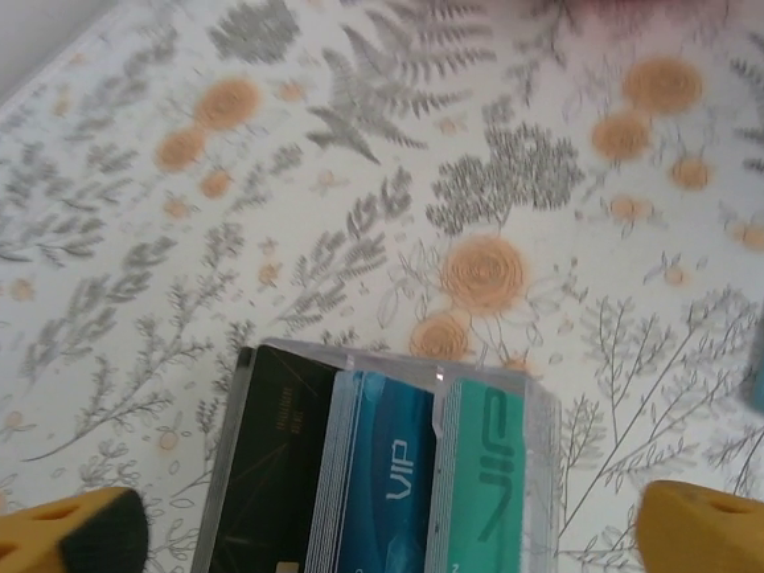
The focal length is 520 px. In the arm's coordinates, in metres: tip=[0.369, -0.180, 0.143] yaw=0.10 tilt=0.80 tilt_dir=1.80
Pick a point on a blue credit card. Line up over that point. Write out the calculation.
Blue credit card: pixel (391, 469)
Spot straight below the gripper: (428, 508)
Gap right in the picture ≈ -0.013 m
Gap up in the picture ≈ 0.013 m
Picture right, in the arm's axes = (cos(yaw), sin(yaw)) = (cos(0.10), sin(0.10)) = (0.995, 0.100)
Picture up, in the arm's axes = (-sin(yaw), cos(yaw)) = (-0.100, 0.995)
Move = gap right × picture right + gap up × picture up = -0.013 × (0.995, 0.100) + 0.013 × (-0.100, 0.995) = (-0.014, 0.012) m
New position = tip + move = (0.369, -0.180) + (-0.014, 0.012) = (0.355, -0.168) m
Distance to move = √((-0.014)² + 0.012²) = 0.018 m
Already lined up (within 0.02 m)? 0.018 < 0.02, so yes
